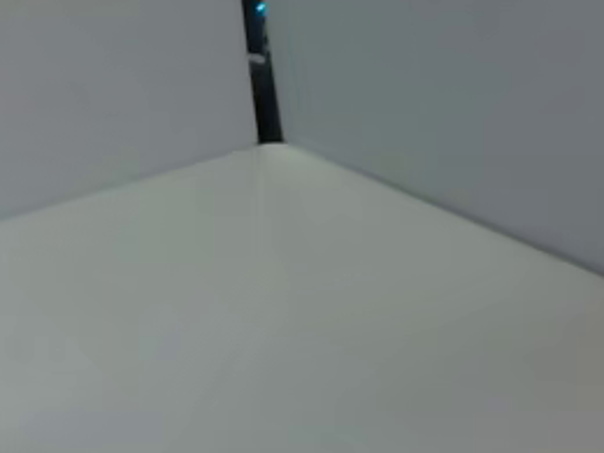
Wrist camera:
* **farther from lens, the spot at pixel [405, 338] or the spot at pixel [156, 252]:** The spot at pixel [156, 252]
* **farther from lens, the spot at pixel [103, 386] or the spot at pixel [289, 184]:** The spot at pixel [289, 184]
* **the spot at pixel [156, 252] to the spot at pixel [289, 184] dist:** 13 cm
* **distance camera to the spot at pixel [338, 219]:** 88 cm
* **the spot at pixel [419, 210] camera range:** 88 cm
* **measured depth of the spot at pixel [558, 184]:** 77 cm
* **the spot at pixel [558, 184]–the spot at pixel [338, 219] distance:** 16 cm
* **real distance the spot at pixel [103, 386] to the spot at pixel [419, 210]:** 26 cm
